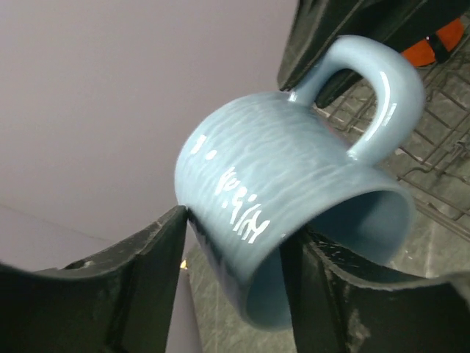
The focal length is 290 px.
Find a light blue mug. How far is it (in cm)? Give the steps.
Pixel: (263, 170)
Edges: (202, 248), (416, 122)
Size in the image = √((416 − 202)² + (248 − 122)²) = 248 px
Real size ≈ 10.3 cm
Depth = focal length × real size / size in the image = 290 × 10.3 / 248 = 12.0 cm
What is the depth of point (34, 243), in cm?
56.0
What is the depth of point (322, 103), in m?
0.151
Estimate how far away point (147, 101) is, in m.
0.569
